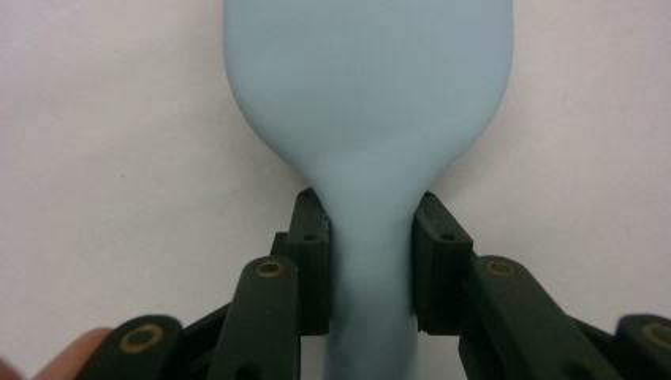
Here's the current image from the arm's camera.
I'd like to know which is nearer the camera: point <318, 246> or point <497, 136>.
point <318, 246>
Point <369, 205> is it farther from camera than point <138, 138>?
nope
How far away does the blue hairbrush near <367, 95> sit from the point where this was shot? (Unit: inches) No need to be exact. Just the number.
3
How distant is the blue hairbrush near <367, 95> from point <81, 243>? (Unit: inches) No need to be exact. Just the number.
5
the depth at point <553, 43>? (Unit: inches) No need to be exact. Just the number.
5
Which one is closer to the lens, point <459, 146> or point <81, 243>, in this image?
point <459, 146>
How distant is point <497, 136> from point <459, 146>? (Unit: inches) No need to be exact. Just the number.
2
